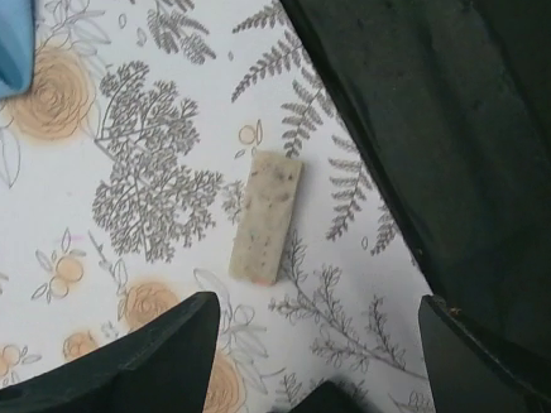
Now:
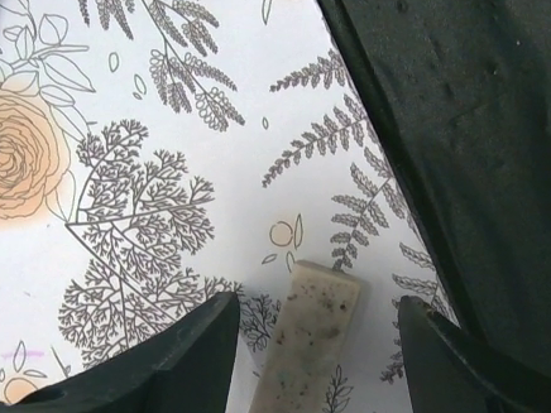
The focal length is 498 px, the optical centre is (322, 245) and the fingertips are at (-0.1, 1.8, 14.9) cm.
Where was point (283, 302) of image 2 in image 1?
[249, 178]
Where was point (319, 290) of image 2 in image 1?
[272, 166]
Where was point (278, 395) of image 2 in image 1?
[249, 246]
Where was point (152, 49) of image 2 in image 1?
[148, 10]
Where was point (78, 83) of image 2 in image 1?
[99, 38]
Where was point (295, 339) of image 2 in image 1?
[258, 203]
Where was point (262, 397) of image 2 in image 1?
[238, 248]
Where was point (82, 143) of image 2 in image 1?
[103, 80]
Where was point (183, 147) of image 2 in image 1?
[174, 77]
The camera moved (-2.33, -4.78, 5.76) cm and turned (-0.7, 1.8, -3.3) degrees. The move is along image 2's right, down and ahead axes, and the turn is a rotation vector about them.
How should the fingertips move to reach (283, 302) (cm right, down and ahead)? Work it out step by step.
In image 1: (249, 178)
Lens distortion: small
Without the rotation = (249, 178) rotated by (0.7, -1.8, 3.3) degrees = (237, 167)
Parallax in y = 167 - 302 = -135 px
Pixels from centre = 167 - 245 = -78 px
Depth = (focal length * move down - pixels from centre * move ahead) / parallax = (498 * (-4.78) - (-78) * 5.76) / (-135) = (-2380.44 - (-449.28)) / (-135) = -1931.16 / (-135) = 14.3 cm
Right of the camera = (x - centre x) * depth / focal length = (283 - 322) * 14.3 / 498 = -1.1 cm
Down from the camera = (y - centre y) * depth / focal length = (302 - 245) * 14.3 / 498 = 1.6 cm
Offset = (right, down, depth) - fingertips = (-1.1, 1.6, 14.3) - (-0.1, 1.8, 14.9) = (-1.0, -0.2, -0.6) cm
Would the fingertips close on that exact spot? yes
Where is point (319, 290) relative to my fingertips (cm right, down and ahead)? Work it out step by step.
In image 1: (272, 166)
Lens distortion: small
Without the rotation = (272, 166) rotated by (0.7, -1.8, 3.3) degrees = (261, 156)
Parallax in y = 156 - 290 = -134 px
Pixels from centre = 156 - 245 = -89 px
Depth = (focal length * move down - pixels from centre * move ahead) / parallax = (498 * (-4.78) - (-89) * 5.76) / (-134) = (-2380.44 - (-512.64)) / (-134) = -1867.8 / (-134) = 13.9 cm
Right of the camera = (x - centre x) * depth / focal length = (319 - 322) * 13.9 / 498 = -0.1 cm
Down from the camera = (y - centre y) * depth / focal length = (290 - 245) * 13.9 / 498 = 1.3 cm
Offset = (right, down, depth) - fingertips = (-0.1, 1.3, 13.9) - (-0.1, 1.8, 14.9) = (0.0, -0.5, -1.0) cm
Would the fingertips close on that exact spot? maybe
